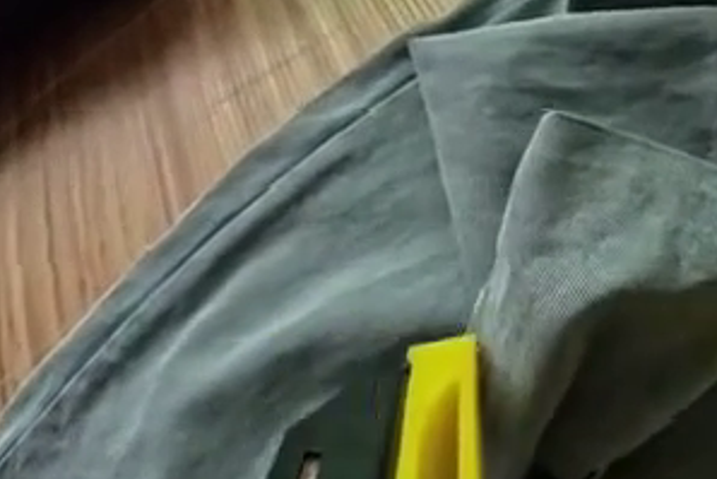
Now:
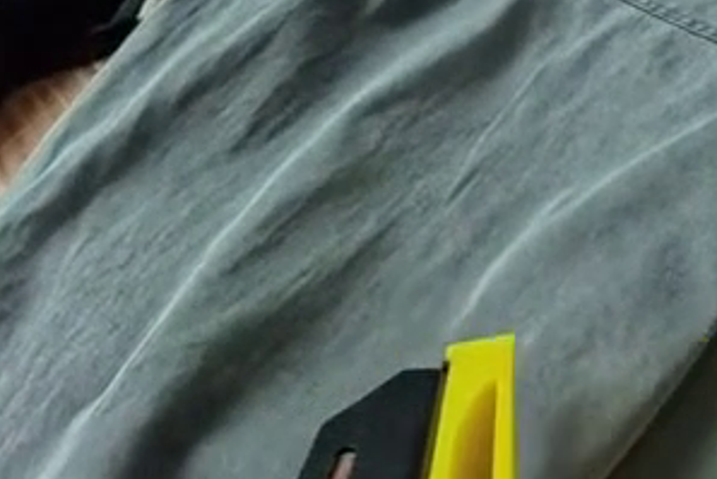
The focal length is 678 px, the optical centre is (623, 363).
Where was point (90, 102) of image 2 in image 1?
out of view
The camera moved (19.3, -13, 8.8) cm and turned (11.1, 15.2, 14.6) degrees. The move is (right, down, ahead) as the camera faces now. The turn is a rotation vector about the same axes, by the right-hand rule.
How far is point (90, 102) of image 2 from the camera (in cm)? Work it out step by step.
Same point in image 1: out of view, so can't triangulate
Estimated depth ≈ 25.2 cm
